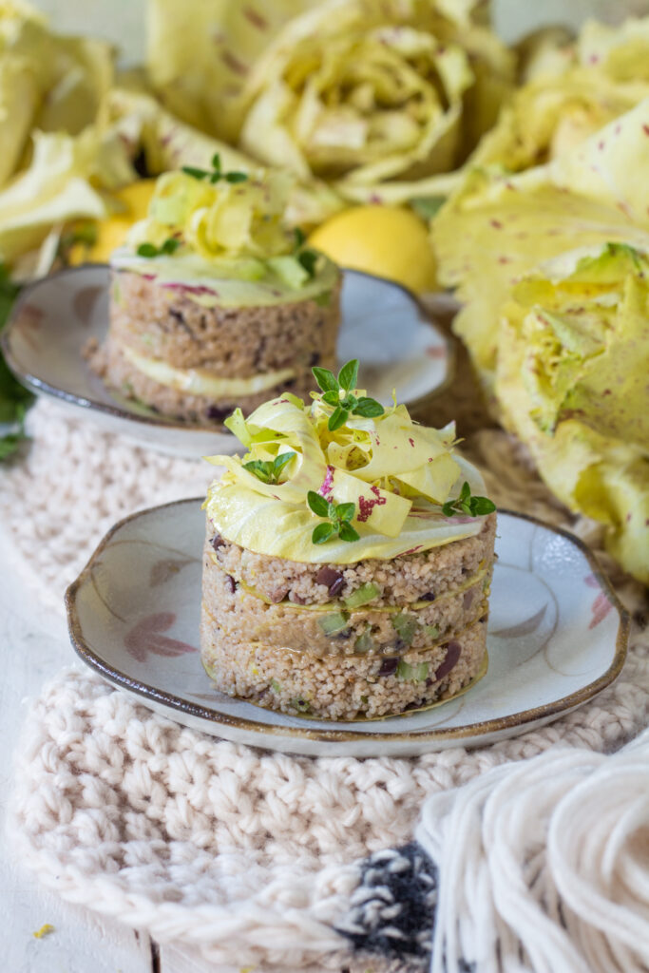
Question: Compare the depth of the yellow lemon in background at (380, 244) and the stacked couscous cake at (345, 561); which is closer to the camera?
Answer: Closer: the stacked couscous cake

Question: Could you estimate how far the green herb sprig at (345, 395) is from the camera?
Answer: 0.480 m or so.

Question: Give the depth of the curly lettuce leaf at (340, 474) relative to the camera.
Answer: Its depth is about 0.461 m.

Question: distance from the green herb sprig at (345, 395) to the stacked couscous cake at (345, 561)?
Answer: Close to 0.051 m.

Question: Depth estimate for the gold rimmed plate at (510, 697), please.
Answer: I'd estimate 0.489 m.

